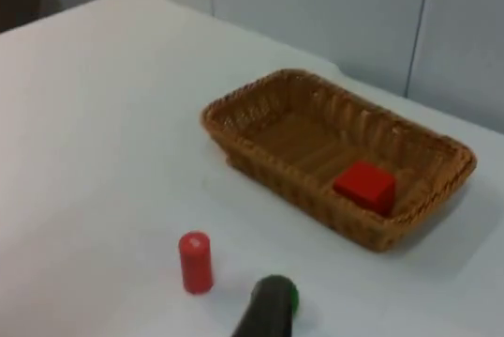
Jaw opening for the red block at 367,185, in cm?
Somewhere near 6.1 centimeters.

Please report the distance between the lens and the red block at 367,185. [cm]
Approximately 58.8 centimeters.

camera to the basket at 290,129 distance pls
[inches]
30.1 inches or so.

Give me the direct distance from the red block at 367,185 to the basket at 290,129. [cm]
I'd say 20.4 centimeters.

